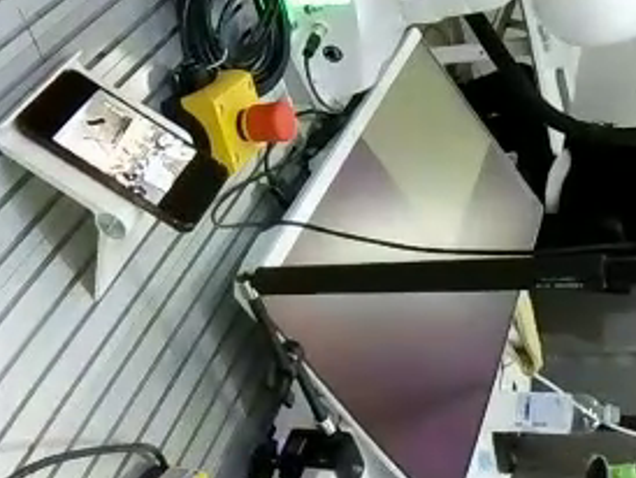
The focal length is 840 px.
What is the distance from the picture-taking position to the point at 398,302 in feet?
3.104

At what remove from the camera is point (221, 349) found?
806 mm

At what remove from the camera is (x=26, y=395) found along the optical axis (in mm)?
578

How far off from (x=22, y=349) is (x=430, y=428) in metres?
0.501

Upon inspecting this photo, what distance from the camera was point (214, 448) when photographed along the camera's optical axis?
0.787 metres

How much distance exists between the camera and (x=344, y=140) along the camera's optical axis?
0.943 meters

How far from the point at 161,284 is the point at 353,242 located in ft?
0.844

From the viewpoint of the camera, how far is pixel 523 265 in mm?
607

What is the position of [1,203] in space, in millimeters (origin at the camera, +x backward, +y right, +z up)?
(-567, -224, 27)

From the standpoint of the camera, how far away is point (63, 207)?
626 mm

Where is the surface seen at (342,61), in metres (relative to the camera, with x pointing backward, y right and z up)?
(-0.936, 0.027, 0.200)

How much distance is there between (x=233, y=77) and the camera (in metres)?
0.755

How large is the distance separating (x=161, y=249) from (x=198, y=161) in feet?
0.469

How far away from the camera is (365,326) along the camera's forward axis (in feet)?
2.917

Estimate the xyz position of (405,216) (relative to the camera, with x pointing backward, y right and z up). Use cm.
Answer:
(-100.8, 10.4, 2.7)

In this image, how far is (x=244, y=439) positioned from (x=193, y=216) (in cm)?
33.0

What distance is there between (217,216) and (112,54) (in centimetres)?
20.1

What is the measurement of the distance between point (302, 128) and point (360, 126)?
2.71 inches
